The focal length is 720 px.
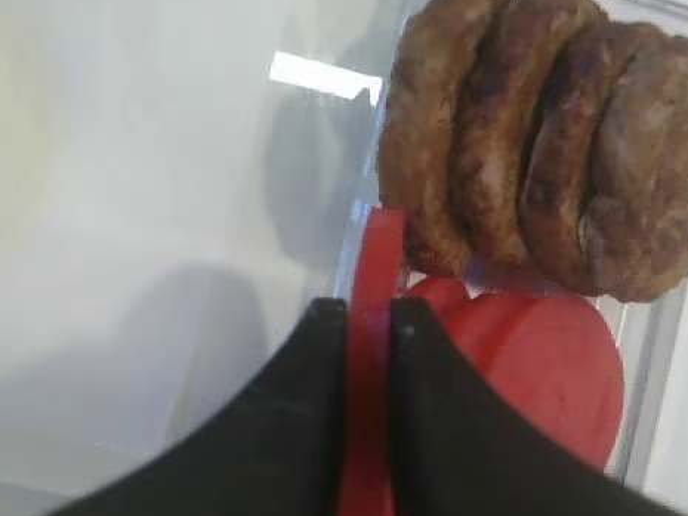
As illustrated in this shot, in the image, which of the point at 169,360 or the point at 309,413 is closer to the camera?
the point at 309,413

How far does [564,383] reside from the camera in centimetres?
24.1

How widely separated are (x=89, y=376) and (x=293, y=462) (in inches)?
7.91

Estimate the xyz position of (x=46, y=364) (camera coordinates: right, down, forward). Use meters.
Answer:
(-0.100, 0.035, 0.252)

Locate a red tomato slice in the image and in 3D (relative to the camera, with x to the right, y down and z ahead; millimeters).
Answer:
(379,252), at (7, -1, 132)

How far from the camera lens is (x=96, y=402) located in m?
0.254

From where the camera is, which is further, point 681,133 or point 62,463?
point 62,463

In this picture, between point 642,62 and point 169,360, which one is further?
point 169,360

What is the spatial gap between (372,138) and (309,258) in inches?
1.93

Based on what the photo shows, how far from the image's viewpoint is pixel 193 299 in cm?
25.6

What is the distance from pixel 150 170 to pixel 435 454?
20.2 cm

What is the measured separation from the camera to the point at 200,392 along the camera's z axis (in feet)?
0.843

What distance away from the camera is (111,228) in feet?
0.826

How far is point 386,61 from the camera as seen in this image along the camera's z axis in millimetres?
259

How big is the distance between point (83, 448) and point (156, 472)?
0.665 feet

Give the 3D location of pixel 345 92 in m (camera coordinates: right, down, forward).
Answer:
(0.000, -0.060, 0.258)

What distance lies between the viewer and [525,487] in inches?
2.55

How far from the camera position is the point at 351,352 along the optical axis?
12.0cm
